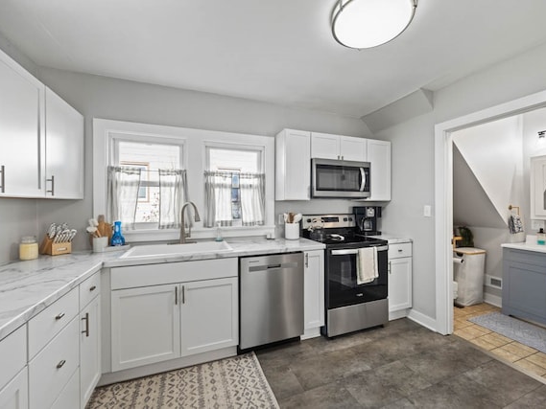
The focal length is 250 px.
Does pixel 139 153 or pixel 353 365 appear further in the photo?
pixel 139 153

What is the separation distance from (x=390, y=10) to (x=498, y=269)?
142 inches

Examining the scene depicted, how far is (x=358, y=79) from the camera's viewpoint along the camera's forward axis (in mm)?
2418

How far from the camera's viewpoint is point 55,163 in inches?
73.6

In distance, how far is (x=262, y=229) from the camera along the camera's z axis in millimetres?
2938

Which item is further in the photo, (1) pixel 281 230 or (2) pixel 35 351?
(1) pixel 281 230

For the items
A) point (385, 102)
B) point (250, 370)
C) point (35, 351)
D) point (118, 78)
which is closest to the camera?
point (35, 351)

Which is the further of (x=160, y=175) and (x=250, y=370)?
(x=160, y=175)

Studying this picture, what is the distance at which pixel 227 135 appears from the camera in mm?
2794

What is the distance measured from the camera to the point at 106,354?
1.89 meters

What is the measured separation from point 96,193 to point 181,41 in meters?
1.53

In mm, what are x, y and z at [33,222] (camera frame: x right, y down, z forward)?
(-1940, 148, 2139)

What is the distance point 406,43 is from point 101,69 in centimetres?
255

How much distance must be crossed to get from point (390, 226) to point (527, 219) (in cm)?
172

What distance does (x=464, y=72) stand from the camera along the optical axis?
2.25 metres

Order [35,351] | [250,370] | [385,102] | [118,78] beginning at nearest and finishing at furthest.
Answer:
[35,351], [250,370], [118,78], [385,102]

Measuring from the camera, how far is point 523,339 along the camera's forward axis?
2417mm

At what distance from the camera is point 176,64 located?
2214 millimetres

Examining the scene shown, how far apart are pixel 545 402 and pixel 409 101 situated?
2.74 meters

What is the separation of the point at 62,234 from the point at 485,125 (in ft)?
14.9

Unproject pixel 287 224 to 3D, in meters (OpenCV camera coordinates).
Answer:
(0.17, 0.23, 2.87)

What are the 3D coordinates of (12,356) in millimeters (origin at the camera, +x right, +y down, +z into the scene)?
(-958, 564, 977)

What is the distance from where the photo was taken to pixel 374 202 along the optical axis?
137 inches
